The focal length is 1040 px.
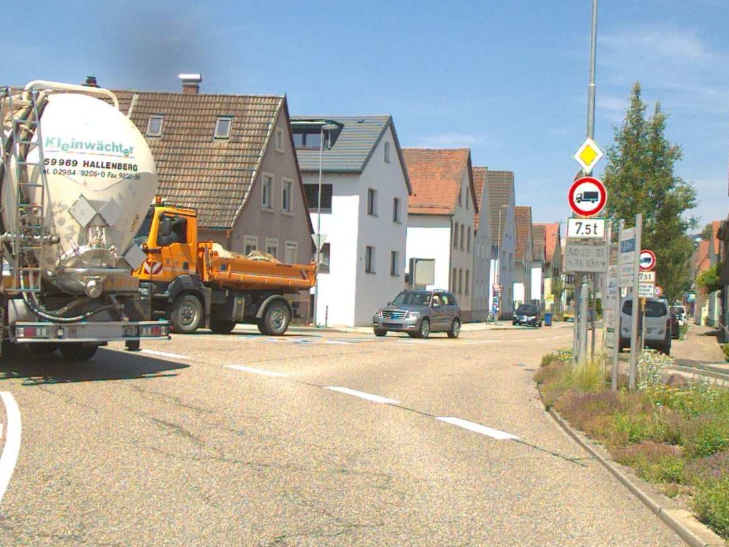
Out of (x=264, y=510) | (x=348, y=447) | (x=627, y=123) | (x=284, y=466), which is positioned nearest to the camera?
(x=264, y=510)

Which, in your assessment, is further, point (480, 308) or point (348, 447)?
point (480, 308)

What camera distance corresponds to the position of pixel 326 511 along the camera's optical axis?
6.92 m

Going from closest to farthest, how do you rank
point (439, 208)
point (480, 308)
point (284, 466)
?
point (284, 466)
point (439, 208)
point (480, 308)

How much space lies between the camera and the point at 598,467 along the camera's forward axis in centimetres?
875

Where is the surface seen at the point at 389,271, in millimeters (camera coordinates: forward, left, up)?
(54160, -1261, 95)

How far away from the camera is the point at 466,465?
866 centimetres

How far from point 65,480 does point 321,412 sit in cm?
431

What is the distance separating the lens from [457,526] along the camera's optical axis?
21.6ft

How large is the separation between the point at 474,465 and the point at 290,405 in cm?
405

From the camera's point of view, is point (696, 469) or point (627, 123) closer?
point (696, 469)

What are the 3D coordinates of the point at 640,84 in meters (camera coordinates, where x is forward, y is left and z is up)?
(34.39, -9.07, 5.90)

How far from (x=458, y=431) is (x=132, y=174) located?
6072 mm

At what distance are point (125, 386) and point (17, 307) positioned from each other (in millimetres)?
1682

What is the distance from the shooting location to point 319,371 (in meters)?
16.4

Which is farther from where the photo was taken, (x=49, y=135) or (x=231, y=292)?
(x=231, y=292)

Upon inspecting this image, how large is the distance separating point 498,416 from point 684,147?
24543mm

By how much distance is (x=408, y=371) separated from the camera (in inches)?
715

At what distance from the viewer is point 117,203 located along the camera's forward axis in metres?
13.8

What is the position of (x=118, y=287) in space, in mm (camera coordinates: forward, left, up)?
(14574, 3446, -186)

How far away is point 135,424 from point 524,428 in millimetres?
4025

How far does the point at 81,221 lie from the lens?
1357 cm

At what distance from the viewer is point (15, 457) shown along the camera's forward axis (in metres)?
8.56
